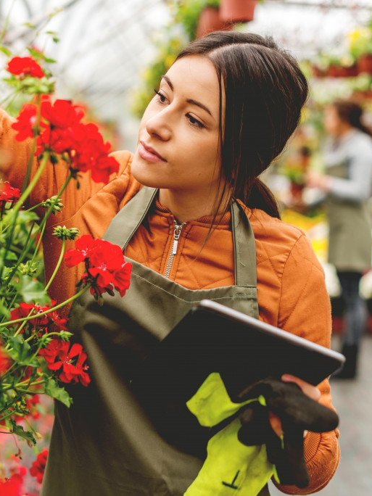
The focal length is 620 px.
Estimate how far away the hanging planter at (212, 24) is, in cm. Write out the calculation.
Edges: (197, 25), (233, 25)
Physical size ≈ 26.4 cm
Apparent size = 233 - 197 = 36 px
Depth = focal length * physical size / apparent size = 620 * 26.4 / 36 = 454.7 cm
